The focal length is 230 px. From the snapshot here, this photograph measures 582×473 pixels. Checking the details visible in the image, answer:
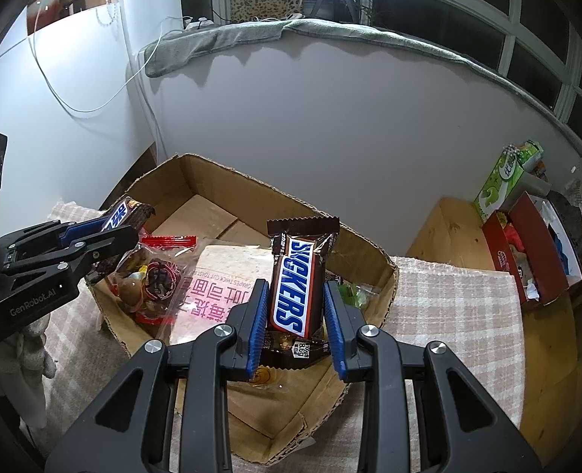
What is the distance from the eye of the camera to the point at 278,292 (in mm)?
109

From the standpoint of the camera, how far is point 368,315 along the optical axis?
170 millimetres

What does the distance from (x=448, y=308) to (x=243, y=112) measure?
596 millimetres

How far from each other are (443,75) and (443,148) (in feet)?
0.697

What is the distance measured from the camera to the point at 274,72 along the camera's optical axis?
43.7cm

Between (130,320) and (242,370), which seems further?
(130,320)

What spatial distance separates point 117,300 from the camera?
0.169m

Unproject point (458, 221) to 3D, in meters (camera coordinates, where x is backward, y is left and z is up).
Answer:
(-0.572, -0.512, 0.041)

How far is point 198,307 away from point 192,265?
0.042 metres

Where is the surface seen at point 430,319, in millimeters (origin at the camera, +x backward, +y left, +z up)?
(-183, -134, -81)

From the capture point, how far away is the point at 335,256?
19.5cm

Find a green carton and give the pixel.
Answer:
(499, 182)

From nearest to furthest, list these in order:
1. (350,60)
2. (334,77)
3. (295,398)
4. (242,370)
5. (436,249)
1. (242,370)
2. (295,398)
3. (350,60)
4. (334,77)
5. (436,249)

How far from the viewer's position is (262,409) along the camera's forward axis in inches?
5.54

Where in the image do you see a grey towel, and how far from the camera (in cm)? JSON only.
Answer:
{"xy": [224, 40], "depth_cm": 37.1}

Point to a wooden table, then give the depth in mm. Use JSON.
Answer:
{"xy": [454, 231], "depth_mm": 552}

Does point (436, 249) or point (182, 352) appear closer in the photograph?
point (182, 352)

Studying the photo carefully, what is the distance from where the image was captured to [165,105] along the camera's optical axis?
52.9 cm

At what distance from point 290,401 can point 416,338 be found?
12.2 cm

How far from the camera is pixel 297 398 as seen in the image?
147mm
